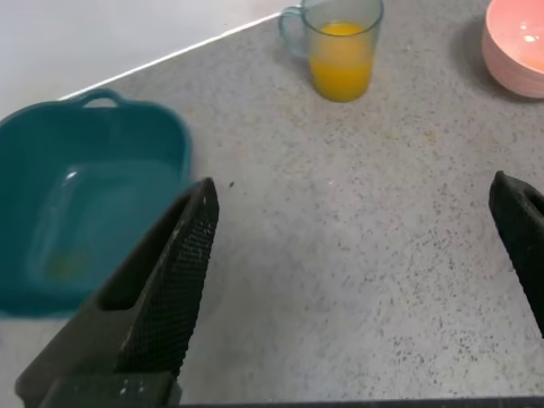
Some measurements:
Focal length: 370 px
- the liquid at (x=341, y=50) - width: 69 mm
